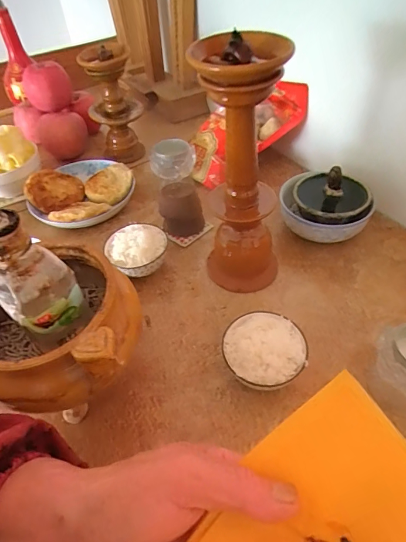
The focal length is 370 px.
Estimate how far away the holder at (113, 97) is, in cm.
69.3
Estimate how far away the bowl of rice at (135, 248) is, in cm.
50.7
